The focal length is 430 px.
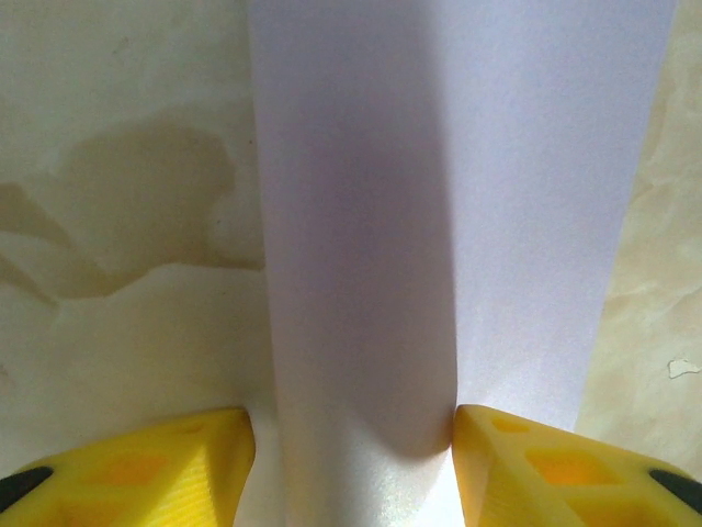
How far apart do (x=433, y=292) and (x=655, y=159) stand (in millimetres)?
64

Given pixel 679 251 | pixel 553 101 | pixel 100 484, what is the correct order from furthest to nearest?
pixel 679 251 > pixel 553 101 > pixel 100 484

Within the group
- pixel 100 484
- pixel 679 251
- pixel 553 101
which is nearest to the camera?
pixel 100 484

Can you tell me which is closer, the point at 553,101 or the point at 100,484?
the point at 100,484

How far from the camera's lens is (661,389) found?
0.445 ft

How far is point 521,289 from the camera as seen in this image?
0.100m

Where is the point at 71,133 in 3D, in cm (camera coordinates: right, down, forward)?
(-4.1, -2.0, 6.4)

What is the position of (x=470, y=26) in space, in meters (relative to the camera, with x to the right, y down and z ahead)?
(0.022, -0.042, 0.075)

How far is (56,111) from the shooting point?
0.204 ft

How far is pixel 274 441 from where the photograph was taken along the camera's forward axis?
95 millimetres

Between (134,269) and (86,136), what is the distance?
2.2 cm

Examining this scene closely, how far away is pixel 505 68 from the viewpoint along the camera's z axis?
8.0 centimetres

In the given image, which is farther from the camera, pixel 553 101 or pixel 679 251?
pixel 679 251

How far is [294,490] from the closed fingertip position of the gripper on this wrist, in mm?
23

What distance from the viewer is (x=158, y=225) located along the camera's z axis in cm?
7.2

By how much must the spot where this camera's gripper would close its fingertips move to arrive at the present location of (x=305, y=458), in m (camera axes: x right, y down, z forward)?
(-0.009, 0.008, 0.001)

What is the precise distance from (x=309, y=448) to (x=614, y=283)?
0.087 meters

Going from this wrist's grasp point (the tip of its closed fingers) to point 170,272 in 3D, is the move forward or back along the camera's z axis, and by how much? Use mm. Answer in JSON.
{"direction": "back", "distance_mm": 18}

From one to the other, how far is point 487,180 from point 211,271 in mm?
57

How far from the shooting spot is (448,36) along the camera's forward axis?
0.075m

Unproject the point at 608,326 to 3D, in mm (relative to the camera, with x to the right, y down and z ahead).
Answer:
(72, 16, 117)

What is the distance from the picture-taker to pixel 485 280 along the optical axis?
0.095 metres

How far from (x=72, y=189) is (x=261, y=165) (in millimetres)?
29

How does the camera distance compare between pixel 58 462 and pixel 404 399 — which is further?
pixel 404 399

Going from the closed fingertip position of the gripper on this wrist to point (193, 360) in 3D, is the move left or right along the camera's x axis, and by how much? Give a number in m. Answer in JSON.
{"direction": "left", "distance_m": 0.030}

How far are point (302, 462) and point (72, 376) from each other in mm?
50

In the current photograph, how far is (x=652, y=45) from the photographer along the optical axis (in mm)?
90
